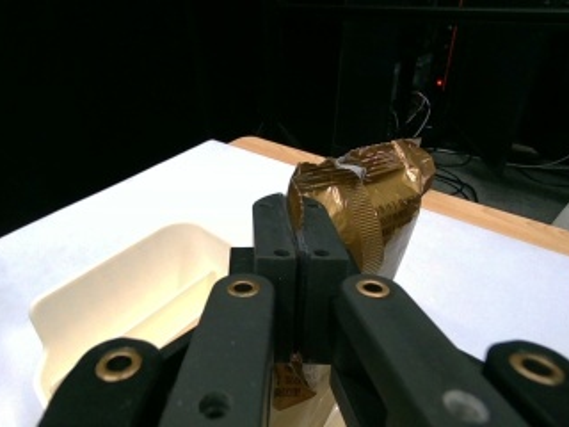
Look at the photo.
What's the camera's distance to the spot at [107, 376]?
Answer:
approx. 54 mm
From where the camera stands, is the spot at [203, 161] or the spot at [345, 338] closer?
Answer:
the spot at [345, 338]
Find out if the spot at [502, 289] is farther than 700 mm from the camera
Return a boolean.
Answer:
false
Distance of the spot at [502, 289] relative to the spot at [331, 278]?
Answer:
approx. 315 mm
